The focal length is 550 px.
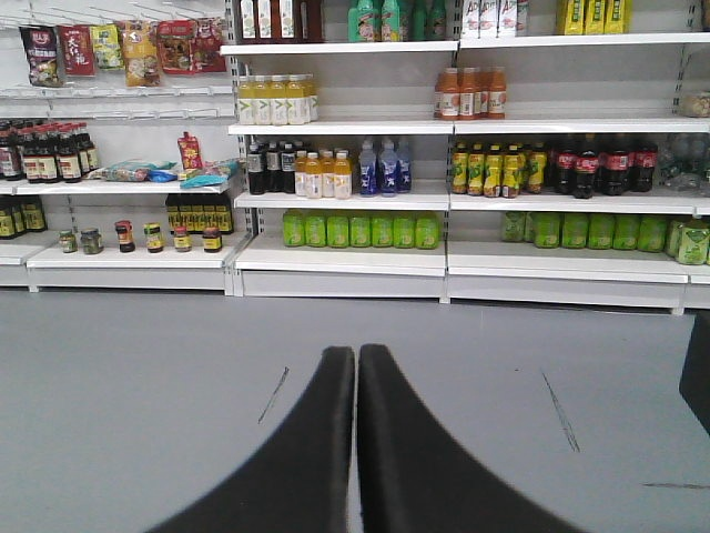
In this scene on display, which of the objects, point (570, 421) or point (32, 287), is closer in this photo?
point (570, 421)

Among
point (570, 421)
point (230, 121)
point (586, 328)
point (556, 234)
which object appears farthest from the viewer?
point (230, 121)

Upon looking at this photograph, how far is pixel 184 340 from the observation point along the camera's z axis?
6.594ft

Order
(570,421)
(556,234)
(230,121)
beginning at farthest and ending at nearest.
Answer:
(230,121)
(556,234)
(570,421)

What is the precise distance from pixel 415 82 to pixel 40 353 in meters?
1.761

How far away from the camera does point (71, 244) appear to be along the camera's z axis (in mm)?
2456

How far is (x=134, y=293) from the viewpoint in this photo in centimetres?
238.6

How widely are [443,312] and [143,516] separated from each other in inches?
49.85

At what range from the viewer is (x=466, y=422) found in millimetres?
1542

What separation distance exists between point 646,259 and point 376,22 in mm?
1389

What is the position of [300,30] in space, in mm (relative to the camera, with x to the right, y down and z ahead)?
(-194, -816, 2052)

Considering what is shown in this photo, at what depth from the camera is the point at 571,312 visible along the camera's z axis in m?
2.135

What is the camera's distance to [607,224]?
223.3 centimetres

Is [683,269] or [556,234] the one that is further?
[556,234]

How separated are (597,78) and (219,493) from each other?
2.446m

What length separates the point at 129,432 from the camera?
1540mm

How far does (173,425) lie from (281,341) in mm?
512

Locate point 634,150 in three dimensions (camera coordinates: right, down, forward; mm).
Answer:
(1084, -382, 2127)

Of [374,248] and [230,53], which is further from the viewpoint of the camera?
[374,248]

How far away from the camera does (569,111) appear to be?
2.248 meters

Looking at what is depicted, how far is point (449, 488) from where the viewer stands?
67 millimetres

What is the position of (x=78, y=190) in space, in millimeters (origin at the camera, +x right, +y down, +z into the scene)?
(-1134, -245, 2293)

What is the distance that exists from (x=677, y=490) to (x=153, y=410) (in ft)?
4.577
